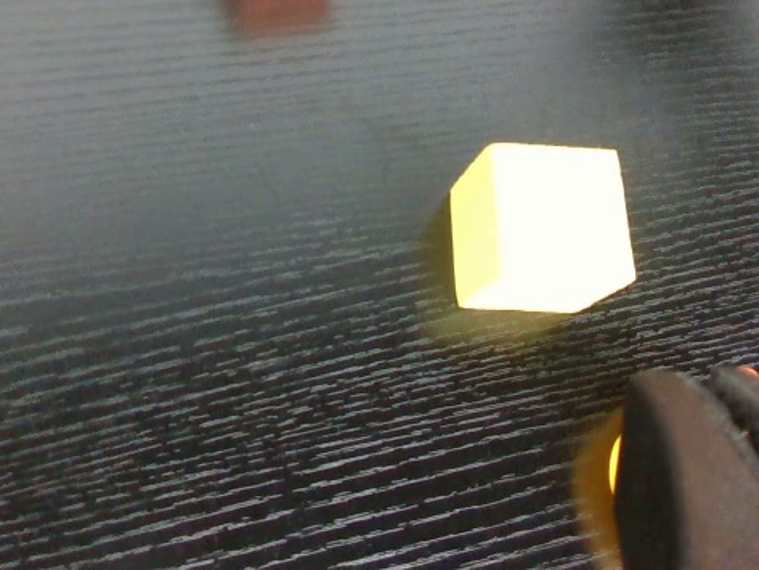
- the yellow cube at (539, 209), width
[cm]
- 4.9 cm.
- Report the depth value at the yellow cube at (539, 209). [cm]
- 25.4 cm.
